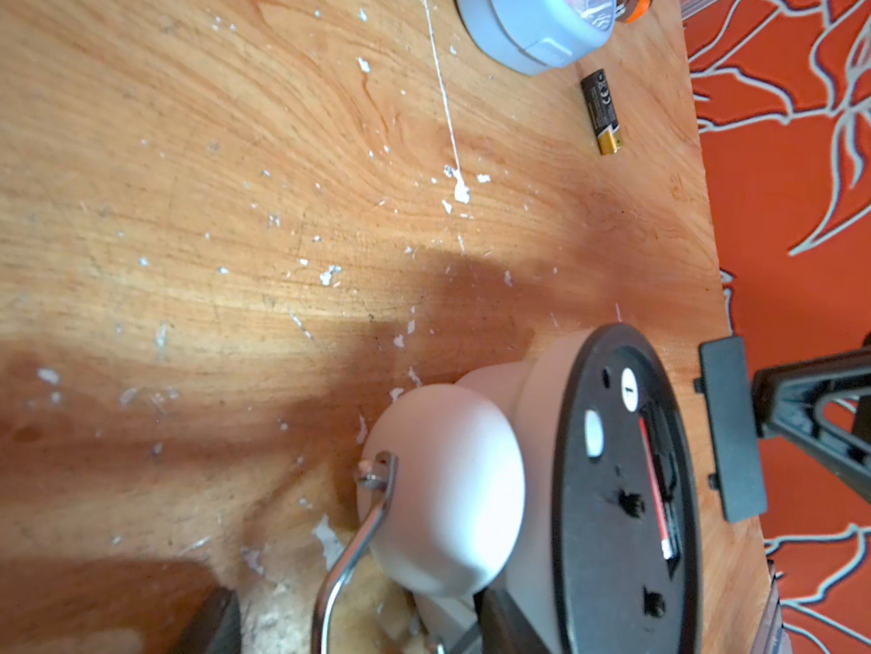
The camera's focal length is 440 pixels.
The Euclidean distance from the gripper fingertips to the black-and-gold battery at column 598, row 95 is 324 millimeters.
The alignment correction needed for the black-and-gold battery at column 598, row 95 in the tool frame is 148 millimeters right and 104 millimeters up.
